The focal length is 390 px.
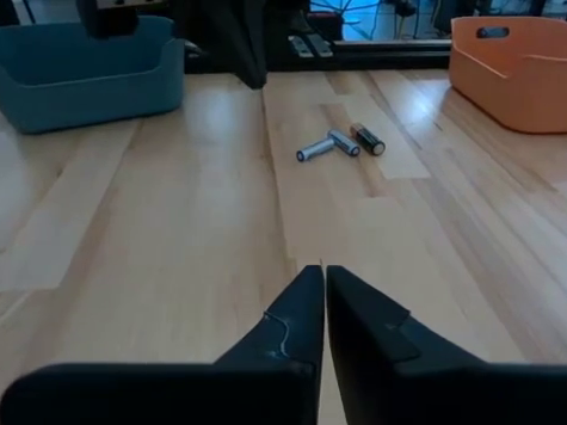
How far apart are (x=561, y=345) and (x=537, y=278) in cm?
4.9

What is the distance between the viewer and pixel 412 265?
0.805 feet

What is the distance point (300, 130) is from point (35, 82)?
1.102 ft

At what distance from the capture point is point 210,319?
0.211 m

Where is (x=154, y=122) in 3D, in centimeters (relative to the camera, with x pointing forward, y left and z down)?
(42.3, 14.0, -9.8)

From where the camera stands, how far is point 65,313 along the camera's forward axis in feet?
0.698

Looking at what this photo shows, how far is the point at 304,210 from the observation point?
29.3 cm

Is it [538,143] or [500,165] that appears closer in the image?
[500,165]

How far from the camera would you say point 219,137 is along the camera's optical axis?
39.1 cm

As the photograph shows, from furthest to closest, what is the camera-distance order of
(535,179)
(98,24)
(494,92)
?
1. (494,92)
2. (535,179)
3. (98,24)

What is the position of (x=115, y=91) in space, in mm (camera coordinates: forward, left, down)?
(395, 172, -123)

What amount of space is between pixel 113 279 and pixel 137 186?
106 millimetres

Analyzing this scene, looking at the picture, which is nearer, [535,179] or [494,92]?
[535,179]

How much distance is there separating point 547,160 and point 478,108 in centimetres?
12.8

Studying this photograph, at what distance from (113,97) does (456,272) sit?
36.0 centimetres

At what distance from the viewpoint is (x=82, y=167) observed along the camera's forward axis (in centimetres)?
34.2

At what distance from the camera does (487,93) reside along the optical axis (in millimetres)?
429

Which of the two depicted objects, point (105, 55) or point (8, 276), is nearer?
point (8, 276)

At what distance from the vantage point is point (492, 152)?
0.371m

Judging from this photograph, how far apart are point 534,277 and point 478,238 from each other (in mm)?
43

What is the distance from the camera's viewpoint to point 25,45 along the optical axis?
17.43 inches

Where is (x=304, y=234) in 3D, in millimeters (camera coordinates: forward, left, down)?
(270, -15, 15)

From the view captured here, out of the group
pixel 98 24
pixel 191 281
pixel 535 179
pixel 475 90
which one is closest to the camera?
pixel 191 281
